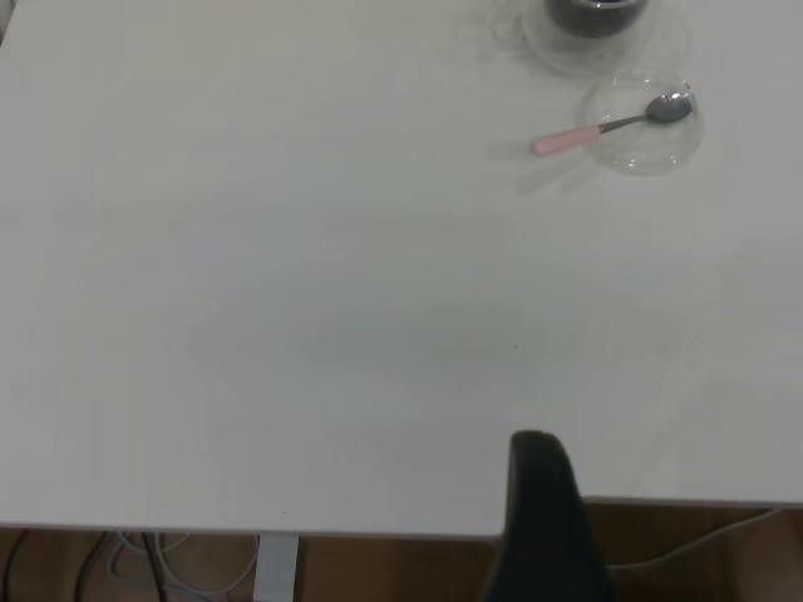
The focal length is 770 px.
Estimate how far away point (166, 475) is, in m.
0.476
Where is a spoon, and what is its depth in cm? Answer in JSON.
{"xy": [670, 107], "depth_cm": 57.2}
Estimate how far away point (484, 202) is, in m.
0.549
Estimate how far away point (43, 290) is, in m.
0.531
